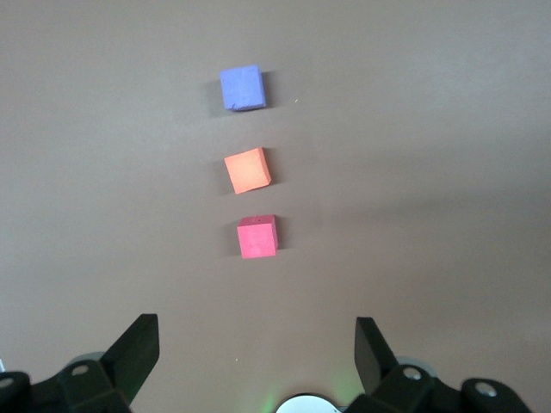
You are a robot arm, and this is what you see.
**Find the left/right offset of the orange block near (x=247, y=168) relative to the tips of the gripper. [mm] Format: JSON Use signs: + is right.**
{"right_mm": -40}

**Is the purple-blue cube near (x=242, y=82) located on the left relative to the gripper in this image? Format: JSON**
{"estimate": true}

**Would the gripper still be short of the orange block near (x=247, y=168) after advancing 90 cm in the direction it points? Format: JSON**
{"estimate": false}

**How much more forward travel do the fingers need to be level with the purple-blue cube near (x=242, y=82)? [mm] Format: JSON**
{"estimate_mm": 374}

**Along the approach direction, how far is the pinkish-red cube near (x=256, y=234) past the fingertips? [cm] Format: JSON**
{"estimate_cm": 40.8}

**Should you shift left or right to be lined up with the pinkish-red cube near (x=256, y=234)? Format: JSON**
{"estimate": "left"}

